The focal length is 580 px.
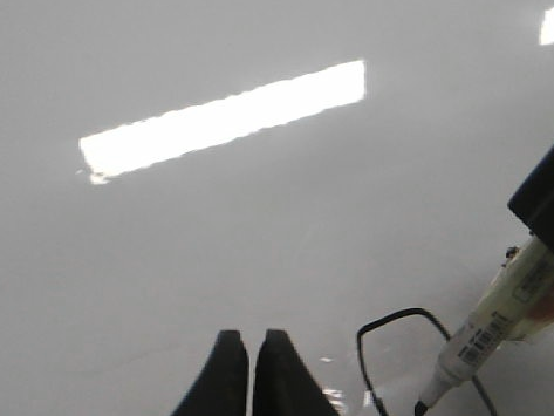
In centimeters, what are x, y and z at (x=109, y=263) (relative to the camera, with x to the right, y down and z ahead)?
(-8.2, 2.7, 28.1)

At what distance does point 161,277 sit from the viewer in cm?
28.2

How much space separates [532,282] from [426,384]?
0.327 ft

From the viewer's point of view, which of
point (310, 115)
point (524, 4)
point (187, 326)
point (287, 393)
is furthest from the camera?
point (524, 4)

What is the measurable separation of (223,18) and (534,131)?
202 millimetres

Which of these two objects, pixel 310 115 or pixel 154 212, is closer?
pixel 154 212

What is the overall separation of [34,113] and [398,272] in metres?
0.21

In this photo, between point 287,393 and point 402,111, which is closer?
point 287,393

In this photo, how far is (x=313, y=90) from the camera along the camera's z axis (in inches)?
13.65

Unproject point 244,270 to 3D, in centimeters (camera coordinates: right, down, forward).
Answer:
(-1.7, 3.1, 28.9)

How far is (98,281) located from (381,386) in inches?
5.67

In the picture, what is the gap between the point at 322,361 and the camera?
27.7 cm

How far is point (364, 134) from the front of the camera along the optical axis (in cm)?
33.8

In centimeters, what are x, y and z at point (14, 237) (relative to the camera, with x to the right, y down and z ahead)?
(-12.8, 1.4, 27.9)

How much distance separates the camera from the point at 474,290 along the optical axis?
308 mm

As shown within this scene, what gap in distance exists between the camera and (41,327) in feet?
0.86

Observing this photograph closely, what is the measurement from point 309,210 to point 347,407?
0.10 meters

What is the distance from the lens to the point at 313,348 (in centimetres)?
27.8

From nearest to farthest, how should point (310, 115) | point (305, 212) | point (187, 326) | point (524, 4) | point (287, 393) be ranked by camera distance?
point (287, 393) → point (187, 326) → point (305, 212) → point (310, 115) → point (524, 4)

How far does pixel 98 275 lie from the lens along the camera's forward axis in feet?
0.91

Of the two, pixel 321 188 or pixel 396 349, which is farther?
pixel 321 188

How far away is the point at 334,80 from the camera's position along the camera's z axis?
35.2cm

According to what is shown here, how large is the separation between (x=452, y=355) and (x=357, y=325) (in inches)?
2.64
